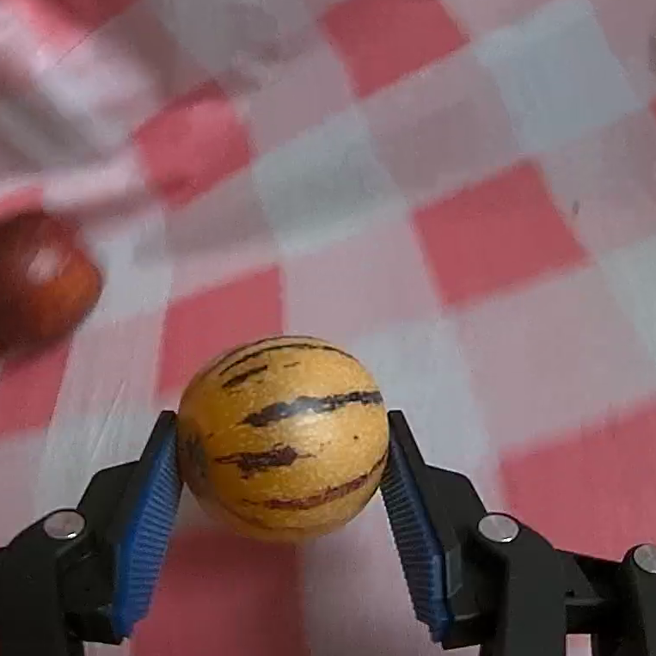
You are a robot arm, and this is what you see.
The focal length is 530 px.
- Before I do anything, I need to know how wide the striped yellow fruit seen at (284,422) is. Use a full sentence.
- The striped yellow fruit seen at (284,422) is approximately 4.2 cm in width.
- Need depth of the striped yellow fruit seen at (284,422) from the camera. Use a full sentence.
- By my estimate, the striped yellow fruit seen at (284,422) is 9.2 cm from the camera.
